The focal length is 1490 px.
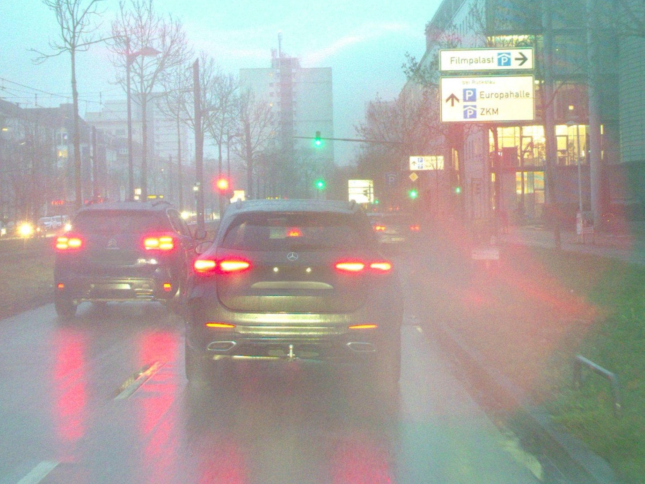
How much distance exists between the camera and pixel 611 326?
658 inches

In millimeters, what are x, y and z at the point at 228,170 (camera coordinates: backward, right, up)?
(-11878, -749, 571)

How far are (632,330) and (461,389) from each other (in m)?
4.70

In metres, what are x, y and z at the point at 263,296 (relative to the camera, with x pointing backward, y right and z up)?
(-11.83, -0.46, -0.43)

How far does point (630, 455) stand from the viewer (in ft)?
27.2

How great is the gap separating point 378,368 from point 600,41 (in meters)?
20.3

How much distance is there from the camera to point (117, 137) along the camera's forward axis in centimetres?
2034

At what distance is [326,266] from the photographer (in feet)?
38.9

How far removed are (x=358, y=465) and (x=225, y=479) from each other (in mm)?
1051

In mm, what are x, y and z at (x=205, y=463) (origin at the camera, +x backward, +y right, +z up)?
(-11738, -920, -1731)

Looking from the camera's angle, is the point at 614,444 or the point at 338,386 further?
the point at 338,386

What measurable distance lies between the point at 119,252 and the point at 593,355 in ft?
28.4

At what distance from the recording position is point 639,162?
101 feet

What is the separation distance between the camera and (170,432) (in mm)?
11433

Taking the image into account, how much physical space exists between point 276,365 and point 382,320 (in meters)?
0.91

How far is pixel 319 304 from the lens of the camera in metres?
11.9

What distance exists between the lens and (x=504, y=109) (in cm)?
3110

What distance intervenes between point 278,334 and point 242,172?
4.31ft

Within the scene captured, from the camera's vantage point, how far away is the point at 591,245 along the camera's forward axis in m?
30.9
